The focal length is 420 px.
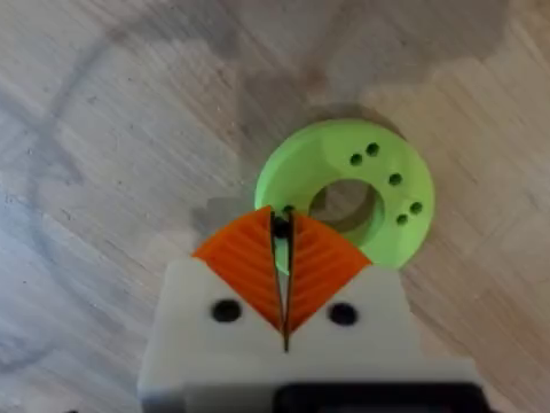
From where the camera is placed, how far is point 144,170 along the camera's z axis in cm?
21.0

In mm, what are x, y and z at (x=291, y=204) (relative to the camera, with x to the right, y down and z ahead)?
(8, -1, 203)

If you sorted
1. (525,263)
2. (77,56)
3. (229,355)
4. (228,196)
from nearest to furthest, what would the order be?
1. (229,355)
2. (77,56)
3. (228,196)
4. (525,263)

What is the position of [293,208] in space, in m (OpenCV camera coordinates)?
(0.009, 0.001, 0.204)

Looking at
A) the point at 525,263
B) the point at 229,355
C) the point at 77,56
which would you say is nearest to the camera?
the point at 229,355

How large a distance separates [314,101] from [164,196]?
0.090m

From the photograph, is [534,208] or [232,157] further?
[534,208]

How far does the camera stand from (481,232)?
237 millimetres

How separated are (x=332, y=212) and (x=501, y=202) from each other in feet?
0.313

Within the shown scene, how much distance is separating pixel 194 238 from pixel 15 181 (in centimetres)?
9.2

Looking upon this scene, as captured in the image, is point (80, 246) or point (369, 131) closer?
point (369, 131)

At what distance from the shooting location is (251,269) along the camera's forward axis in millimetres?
164

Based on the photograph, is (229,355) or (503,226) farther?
(503,226)

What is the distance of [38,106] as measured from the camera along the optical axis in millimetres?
195

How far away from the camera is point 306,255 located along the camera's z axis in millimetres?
172

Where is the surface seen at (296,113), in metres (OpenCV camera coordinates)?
(0.010, -0.046, 0.204)

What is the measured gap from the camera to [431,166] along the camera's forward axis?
0.721 feet

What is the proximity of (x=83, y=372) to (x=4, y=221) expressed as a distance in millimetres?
104

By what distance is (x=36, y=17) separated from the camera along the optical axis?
18.1cm

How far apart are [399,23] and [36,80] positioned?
0.169 metres

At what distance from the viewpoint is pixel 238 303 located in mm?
145

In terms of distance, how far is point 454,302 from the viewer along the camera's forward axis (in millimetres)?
255

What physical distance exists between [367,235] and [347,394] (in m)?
0.118
